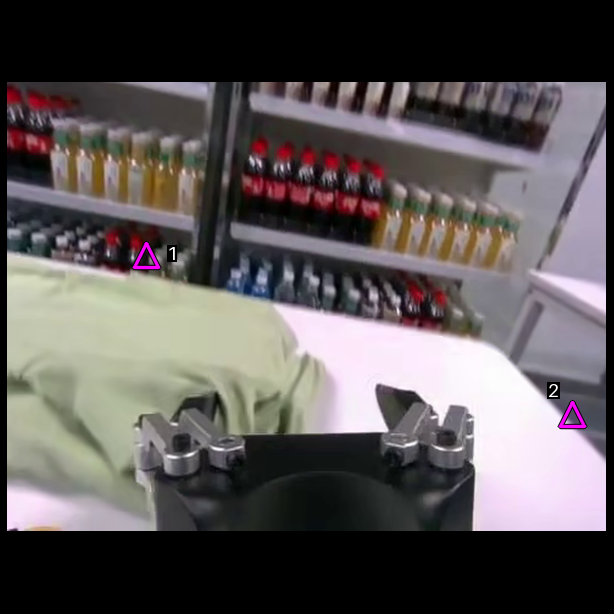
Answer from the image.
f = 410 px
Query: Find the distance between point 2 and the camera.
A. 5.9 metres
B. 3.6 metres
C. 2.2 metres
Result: C.
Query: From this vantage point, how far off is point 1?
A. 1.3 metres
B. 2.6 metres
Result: A.
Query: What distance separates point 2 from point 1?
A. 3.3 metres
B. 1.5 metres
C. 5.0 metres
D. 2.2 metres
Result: D.
